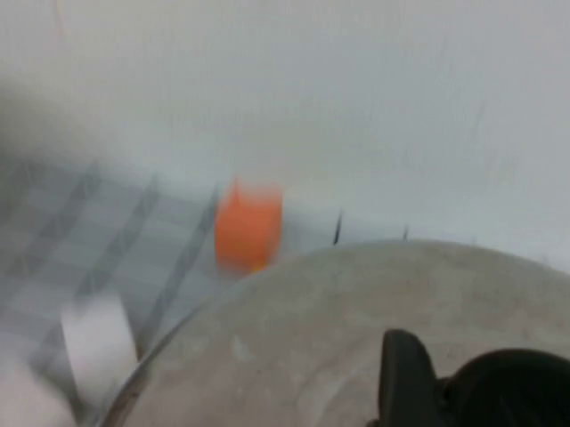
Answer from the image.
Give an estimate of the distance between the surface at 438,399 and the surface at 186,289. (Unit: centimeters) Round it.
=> I get 29 cm.
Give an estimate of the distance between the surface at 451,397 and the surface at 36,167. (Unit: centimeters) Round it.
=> I get 40 cm.
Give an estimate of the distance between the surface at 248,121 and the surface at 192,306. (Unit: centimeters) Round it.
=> I get 13 cm.
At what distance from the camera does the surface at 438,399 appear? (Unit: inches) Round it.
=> Roughly 3 in.
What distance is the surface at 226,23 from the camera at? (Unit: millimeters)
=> Somewhere near 336 mm.
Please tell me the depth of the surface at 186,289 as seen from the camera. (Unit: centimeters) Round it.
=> About 37 cm from the camera.
